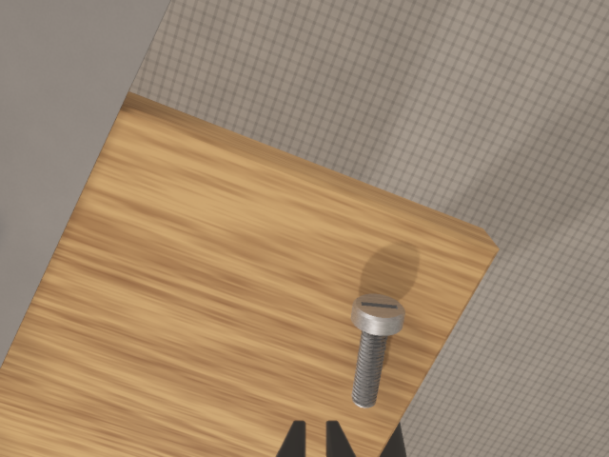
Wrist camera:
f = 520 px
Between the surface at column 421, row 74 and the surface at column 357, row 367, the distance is 672 mm.
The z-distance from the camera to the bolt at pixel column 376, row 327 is 216 mm.
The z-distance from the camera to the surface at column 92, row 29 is 197 mm.
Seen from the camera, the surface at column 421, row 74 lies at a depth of 815 mm.
